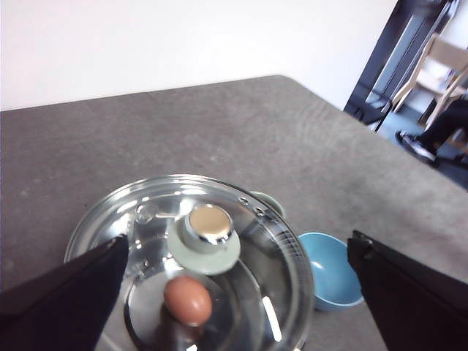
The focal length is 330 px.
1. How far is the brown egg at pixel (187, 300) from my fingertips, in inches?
Approximately 10.0 in
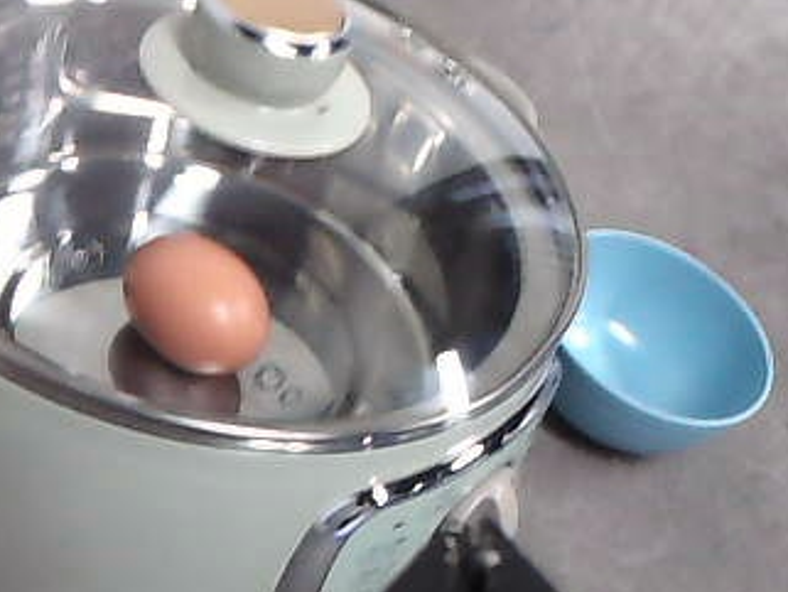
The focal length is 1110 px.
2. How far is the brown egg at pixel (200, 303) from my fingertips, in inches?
Approximately 10.5 in
